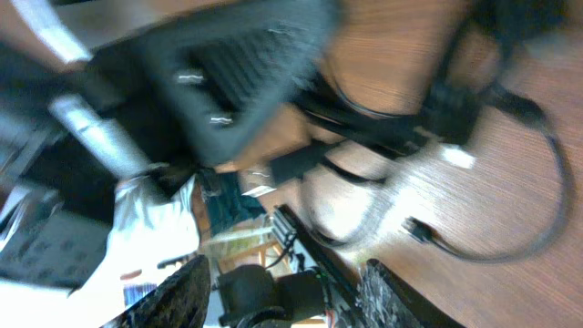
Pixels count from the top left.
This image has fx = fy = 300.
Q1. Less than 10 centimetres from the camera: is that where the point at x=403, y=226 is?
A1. Nope

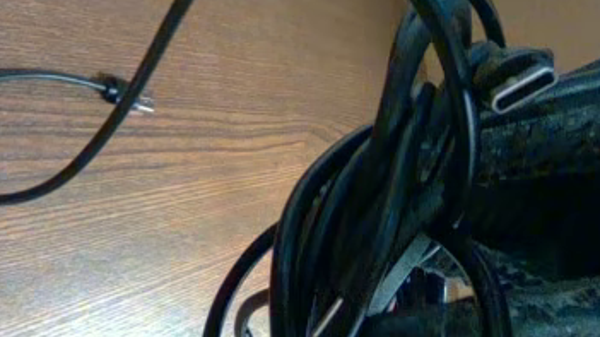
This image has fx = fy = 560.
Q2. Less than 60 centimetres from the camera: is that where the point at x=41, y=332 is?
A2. Yep

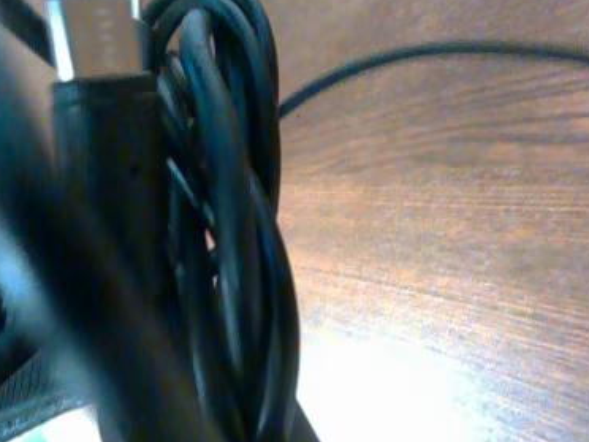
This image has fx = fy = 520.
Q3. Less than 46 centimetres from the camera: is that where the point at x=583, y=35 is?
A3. Yep

